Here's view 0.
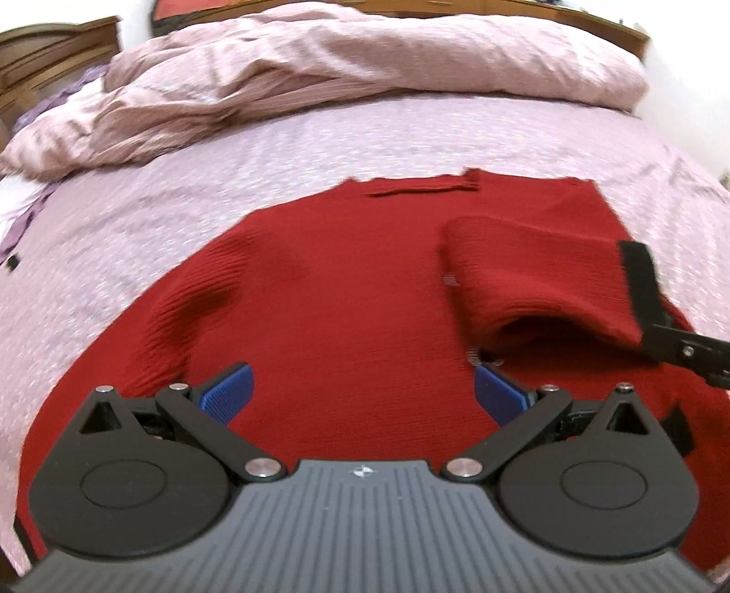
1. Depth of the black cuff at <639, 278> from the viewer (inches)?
8.6
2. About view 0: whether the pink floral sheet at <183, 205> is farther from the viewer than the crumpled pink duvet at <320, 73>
No.
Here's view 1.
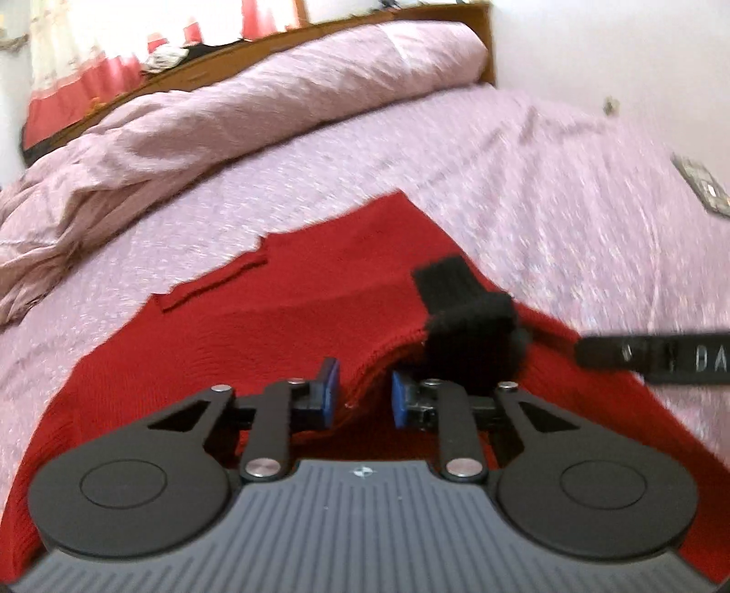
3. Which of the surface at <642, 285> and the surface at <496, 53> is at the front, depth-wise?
surface at <642, 285>
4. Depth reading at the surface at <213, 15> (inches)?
66.8
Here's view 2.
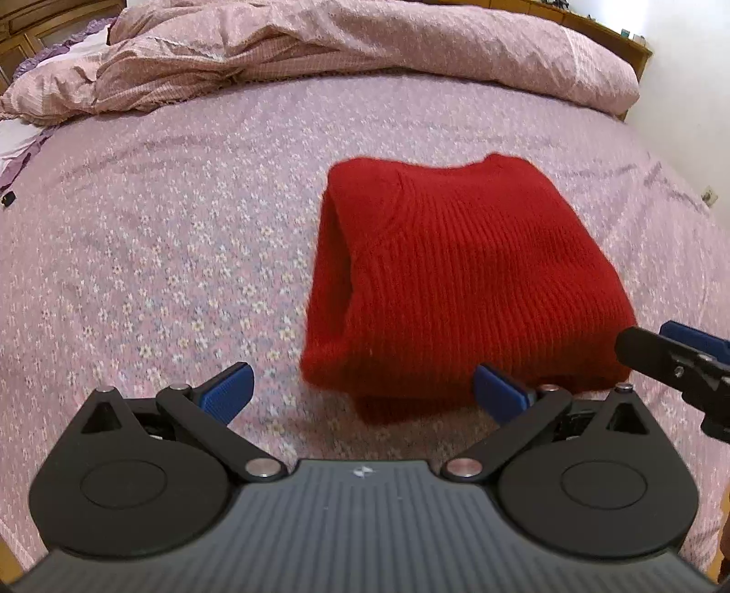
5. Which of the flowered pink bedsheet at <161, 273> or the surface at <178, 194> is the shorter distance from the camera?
flowered pink bedsheet at <161, 273>
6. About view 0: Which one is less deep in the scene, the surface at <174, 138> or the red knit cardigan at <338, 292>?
red knit cardigan at <338, 292>
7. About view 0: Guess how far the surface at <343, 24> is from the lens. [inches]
20.0
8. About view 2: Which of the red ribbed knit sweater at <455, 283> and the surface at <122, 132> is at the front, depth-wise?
red ribbed knit sweater at <455, 283>
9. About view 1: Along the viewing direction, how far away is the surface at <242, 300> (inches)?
11.5
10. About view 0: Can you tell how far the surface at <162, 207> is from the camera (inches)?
15.4
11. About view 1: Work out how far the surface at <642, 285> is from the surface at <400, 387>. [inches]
9.7
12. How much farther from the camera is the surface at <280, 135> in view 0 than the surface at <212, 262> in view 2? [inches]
9.5
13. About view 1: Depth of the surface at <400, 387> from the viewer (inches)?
4.3
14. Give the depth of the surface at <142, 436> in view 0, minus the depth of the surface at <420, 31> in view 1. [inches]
-25.0
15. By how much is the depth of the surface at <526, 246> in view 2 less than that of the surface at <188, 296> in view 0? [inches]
2.1
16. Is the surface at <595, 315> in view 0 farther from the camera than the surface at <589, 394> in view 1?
Yes.
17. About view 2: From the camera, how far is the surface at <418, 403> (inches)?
8.2
